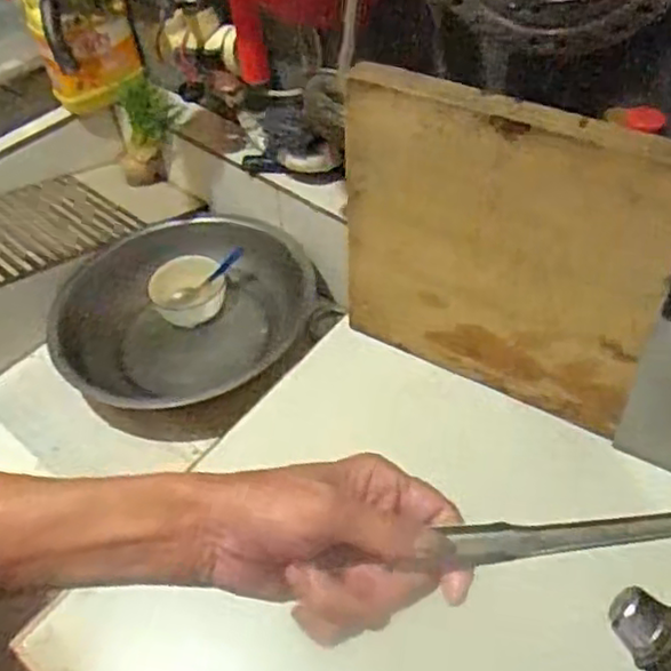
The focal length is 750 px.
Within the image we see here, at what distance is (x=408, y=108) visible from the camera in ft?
1.976

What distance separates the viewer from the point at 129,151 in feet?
4.227

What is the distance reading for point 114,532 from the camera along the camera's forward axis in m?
0.391

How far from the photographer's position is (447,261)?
0.692m

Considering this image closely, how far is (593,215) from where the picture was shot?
575 millimetres

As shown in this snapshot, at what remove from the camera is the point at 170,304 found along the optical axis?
3.738 feet

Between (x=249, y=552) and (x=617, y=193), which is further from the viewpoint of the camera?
(x=617, y=193)

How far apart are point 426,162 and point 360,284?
0.611 feet

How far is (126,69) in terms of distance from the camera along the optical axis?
122.5cm

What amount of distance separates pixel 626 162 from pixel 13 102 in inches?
44.08

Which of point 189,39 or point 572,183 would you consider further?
point 189,39

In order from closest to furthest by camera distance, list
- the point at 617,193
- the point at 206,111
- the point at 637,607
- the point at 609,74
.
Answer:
the point at 637,607, the point at 617,193, the point at 609,74, the point at 206,111

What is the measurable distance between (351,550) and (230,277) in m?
0.845

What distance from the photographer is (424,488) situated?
0.389 metres

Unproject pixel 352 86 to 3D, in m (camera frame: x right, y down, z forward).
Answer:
(0.015, -0.220, 0.633)

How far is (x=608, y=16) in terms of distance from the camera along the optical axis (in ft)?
1.906

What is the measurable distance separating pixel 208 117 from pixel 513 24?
69.0 cm

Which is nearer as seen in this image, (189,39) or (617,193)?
(617,193)

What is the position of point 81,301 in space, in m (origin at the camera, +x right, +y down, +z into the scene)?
(-0.362, -0.057, 1.122)

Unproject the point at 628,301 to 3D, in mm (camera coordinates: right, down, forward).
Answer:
(244, -29, 603)

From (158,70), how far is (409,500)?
104.5 centimetres

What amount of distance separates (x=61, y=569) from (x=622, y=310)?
45.0 cm

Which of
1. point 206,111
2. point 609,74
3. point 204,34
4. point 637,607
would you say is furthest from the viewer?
point 206,111
